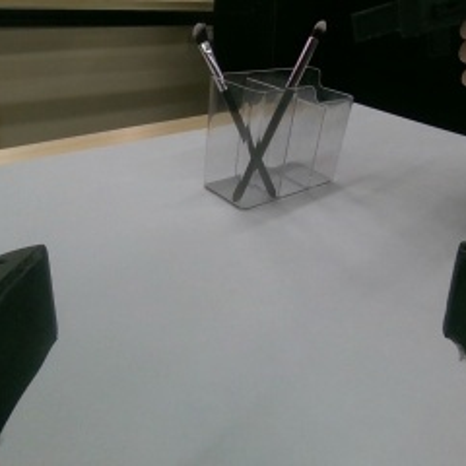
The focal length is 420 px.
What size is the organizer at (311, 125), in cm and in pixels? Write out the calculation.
True size ≈ 12.3 cm
Opposite edges: (273, 199), (283, 71)
Size in pixels = √((283 - 273)² + (199 - 71)²) = 128 px
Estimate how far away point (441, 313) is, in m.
0.27
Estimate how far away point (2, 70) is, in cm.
133.0
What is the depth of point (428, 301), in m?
0.27
